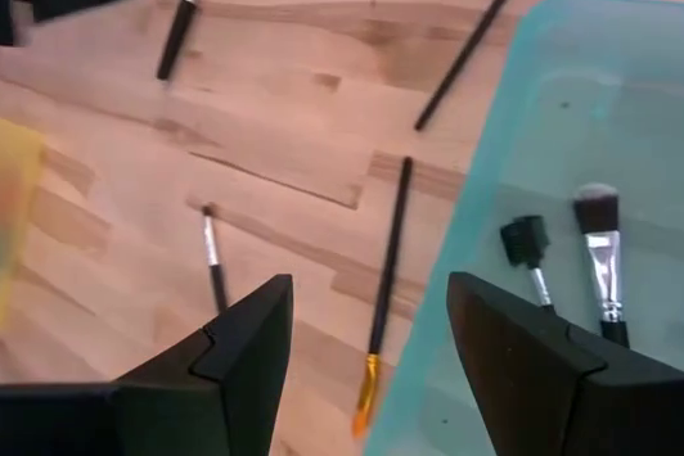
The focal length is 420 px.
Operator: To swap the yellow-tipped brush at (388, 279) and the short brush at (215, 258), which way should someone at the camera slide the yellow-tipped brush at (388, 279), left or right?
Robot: left
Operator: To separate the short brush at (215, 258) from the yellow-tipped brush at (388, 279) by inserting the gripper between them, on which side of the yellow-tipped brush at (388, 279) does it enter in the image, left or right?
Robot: left
